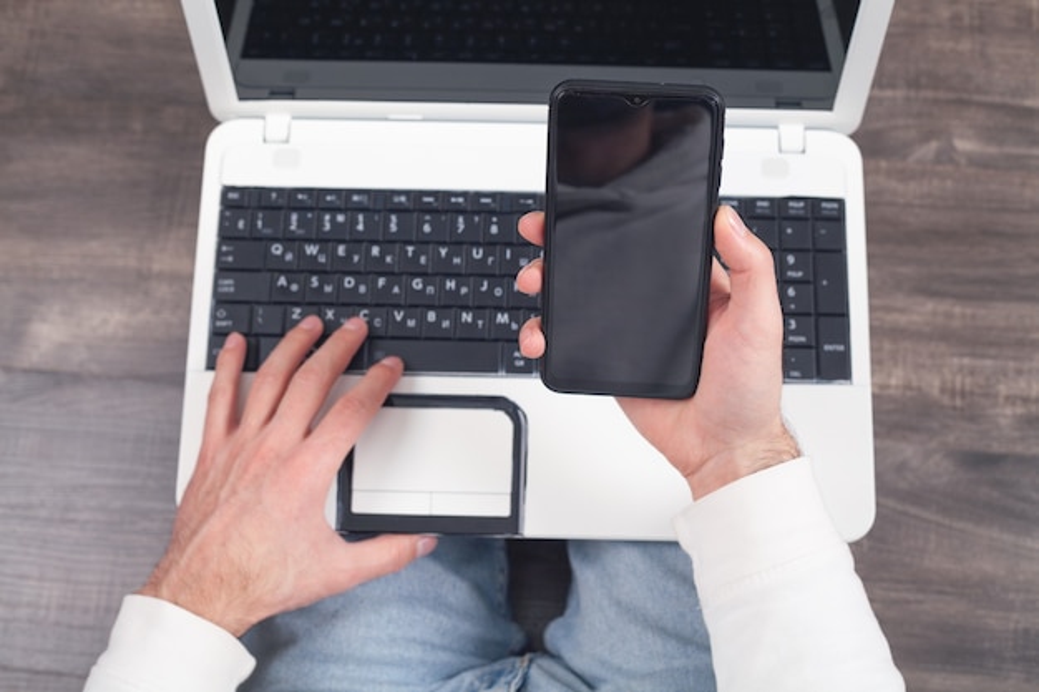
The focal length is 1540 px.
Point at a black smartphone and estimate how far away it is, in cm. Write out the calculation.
Position in the image: (629, 234)
Edge pixels: (619, 394), (639, 85)
Size in the image = √((639 - 619)² + (394 - 85)²) = 310 px
Actual size ≈ 15.2 cm
Distance from the camera = focal length · actual size / size in the image = 1540 · 15.2 / 310 = 75.5 cm
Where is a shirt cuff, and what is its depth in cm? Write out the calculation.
Position in the image: (756, 526)
Edge pixels: (691, 556), (820, 497)
Size in the image = √((820 - 691)² + (556 - 497)²) = 142 px
Actual size ≈ 7.1 cm
Distance from the camera = focal length · actual size / size in the image = 1540 · 7.1 / 142 = 77.0 cm
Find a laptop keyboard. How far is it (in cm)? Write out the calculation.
Position in the image: (467, 277)
Edge pixels: (218, 268), (845, 287)
Size in the image = √((845 - 218)² + (287 - 268)²) = 627 px
Actual size ≈ 35.3 cm
Distance from the camera = focal length · actual size / size in the image = 1540 · 35.3 / 627 = 86.7 cm
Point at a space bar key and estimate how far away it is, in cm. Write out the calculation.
Position in the image: (439, 355)
Edge pixels: (369, 350), (500, 359)
Size in the image = √((500 - 369)² + (359 - 350)²) = 131 px
Actual size ≈ 7.3 cm
Distance from the camera = focal length · actual size / size in the image = 1540 · 7.3 / 131 = 85.8 cm
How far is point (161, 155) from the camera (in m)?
0.965
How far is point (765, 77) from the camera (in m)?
0.852
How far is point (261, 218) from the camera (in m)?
0.871
